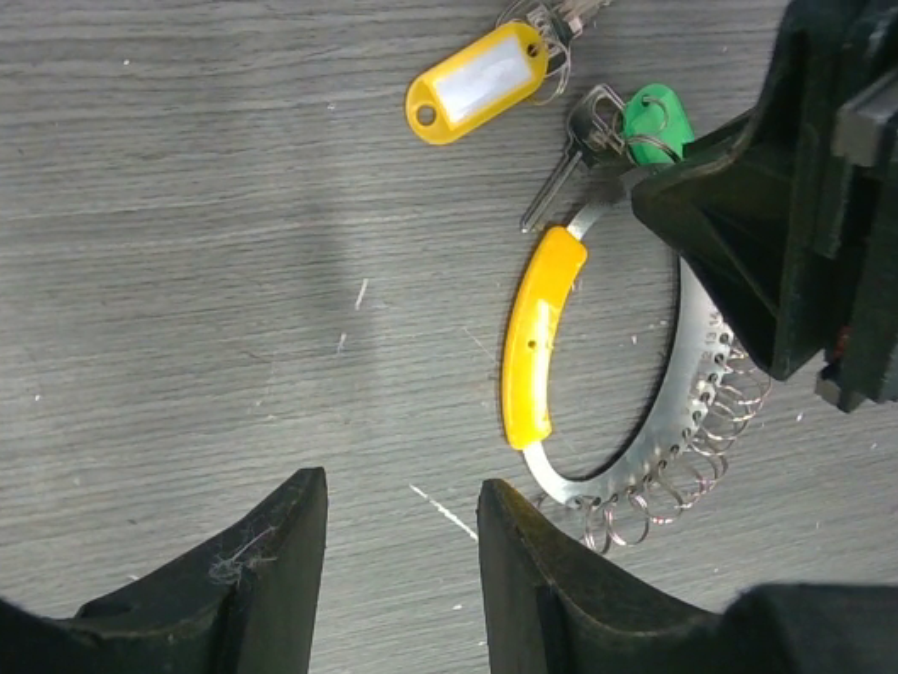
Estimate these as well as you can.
the yellow key at (501,68) end-to-end length ... 2 inches
